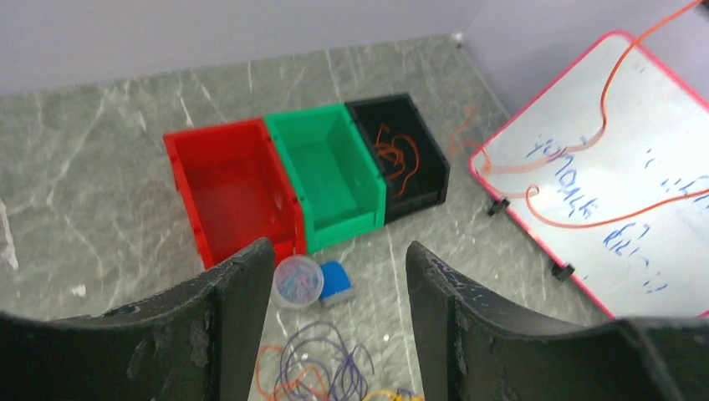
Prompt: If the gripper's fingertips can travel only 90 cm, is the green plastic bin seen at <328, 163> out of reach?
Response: No.

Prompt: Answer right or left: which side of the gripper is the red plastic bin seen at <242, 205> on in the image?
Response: Left.

